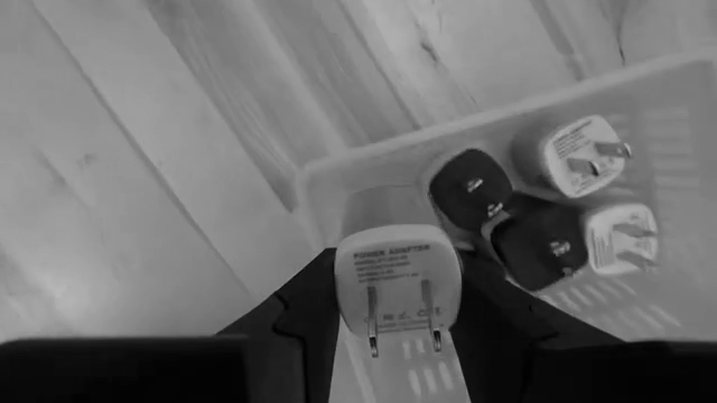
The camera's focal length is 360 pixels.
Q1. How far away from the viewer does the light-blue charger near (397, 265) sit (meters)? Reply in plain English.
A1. Estimated at 0.085 m.

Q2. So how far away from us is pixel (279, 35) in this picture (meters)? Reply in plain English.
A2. Roughly 0.178 m.

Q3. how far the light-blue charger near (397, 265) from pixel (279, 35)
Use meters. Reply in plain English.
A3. Close to 0.142 m.

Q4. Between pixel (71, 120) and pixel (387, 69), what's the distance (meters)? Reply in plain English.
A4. They're about 0.163 m apart.

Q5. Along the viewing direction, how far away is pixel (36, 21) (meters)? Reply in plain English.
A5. It's roughly 0.177 m from the lens.

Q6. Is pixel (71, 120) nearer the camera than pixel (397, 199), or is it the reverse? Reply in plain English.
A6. The nearer one is pixel (397, 199).

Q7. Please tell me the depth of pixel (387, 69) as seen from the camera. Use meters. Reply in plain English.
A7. I'd say 0.181 m.

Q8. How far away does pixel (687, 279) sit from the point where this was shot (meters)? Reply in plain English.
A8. Somewhere near 0.157 m.

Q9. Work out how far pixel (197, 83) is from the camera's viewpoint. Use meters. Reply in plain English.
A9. It's about 0.182 m away.

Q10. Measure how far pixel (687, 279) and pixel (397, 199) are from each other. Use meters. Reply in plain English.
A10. They're about 0.147 m apart.

